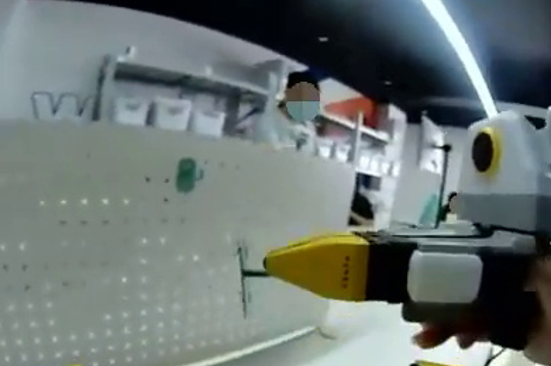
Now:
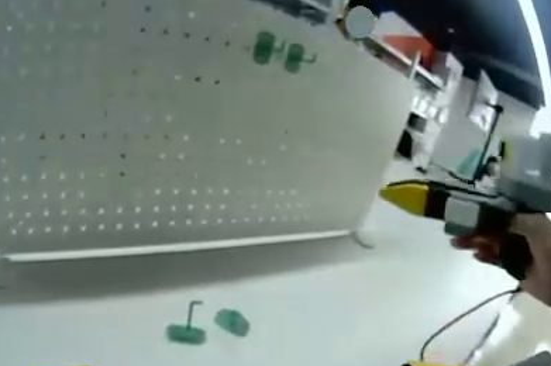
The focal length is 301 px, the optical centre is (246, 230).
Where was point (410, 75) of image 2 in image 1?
[356, 137]
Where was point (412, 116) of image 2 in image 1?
[365, 177]
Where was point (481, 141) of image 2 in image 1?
[436, 185]
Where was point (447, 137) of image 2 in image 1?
[403, 189]
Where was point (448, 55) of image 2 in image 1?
[390, 107]
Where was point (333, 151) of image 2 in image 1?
hidden
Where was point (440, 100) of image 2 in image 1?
[390, 154]
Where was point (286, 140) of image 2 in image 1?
[226, 260]
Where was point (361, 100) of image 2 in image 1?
[297, 200]
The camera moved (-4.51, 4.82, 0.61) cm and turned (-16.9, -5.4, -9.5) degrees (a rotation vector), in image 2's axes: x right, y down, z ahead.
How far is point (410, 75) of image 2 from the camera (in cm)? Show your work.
Match in image 1: (356, 137)
Lens distortion: too large to triangulate
Estimated depth ≈ 291.9 cm
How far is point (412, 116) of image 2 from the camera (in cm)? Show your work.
Match in image 1: (365, 177)
Lens distortion: too large to triangulate
Estimated depth ≈ 359.0 cm
